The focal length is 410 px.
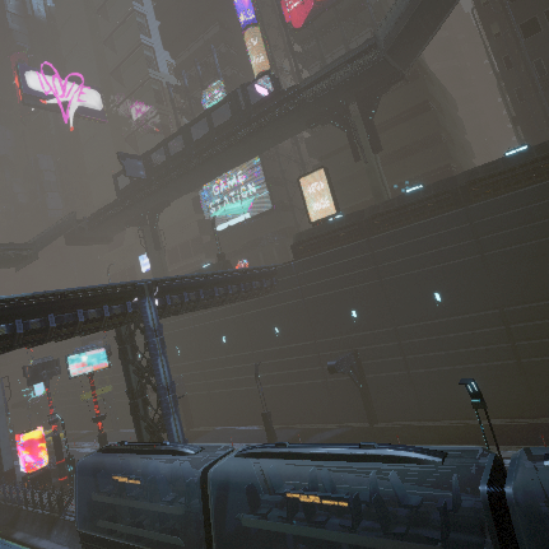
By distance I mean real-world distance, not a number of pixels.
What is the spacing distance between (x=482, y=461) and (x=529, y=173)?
48.7 feet

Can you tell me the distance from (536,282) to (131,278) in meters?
57.0

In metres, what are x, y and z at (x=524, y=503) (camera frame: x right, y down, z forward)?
(5.03, 4.64, 9.16)

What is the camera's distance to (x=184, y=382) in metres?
38.4

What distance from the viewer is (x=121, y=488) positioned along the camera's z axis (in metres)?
16.4

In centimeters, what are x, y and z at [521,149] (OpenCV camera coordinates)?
(1400, -725, 2441)

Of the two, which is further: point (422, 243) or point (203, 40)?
point (203, 40)

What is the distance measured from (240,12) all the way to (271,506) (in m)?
55.3

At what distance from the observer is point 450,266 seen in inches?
990

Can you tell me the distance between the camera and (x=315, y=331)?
30.7m

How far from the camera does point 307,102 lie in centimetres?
3049

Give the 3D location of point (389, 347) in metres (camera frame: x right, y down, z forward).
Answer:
(7.27, 4.60, 27.61)

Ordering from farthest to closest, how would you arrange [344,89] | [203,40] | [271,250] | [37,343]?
1. [203,40]
2. [271,250]
3. [344,89]
4. [37,343]

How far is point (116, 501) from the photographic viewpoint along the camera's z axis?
1591 cm

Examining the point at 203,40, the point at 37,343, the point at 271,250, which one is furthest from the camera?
the point at 203,40

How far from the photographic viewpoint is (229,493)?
44.8 ft

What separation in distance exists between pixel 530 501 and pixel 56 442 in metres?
30.2

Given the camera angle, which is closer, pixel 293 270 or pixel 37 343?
pixel 37 343

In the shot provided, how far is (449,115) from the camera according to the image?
1595 inches

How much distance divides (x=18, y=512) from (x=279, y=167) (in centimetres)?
3720

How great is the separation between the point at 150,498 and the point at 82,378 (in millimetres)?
38890

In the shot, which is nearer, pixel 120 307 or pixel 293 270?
pixel 120 307

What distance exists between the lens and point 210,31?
48365mm
